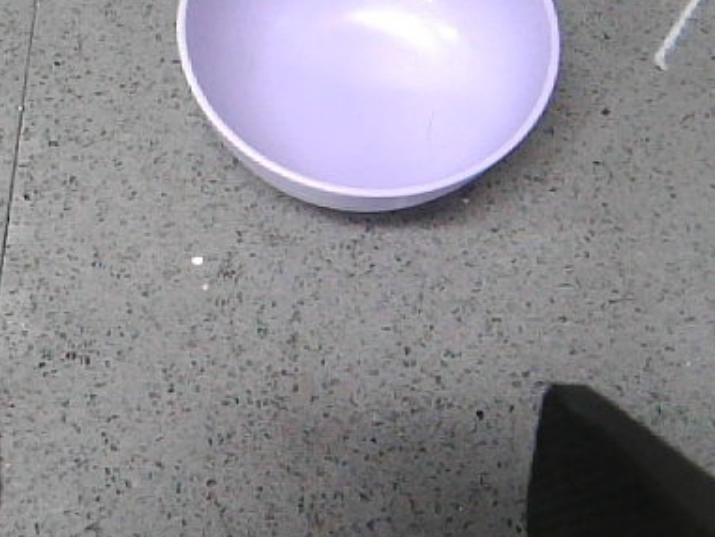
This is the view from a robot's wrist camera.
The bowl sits 0.277 m from the gripper's fingertips.
